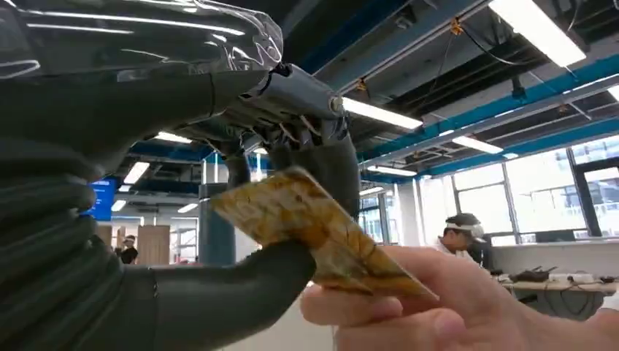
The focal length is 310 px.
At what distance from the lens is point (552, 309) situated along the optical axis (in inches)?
74.02

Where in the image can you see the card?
(314, 231)
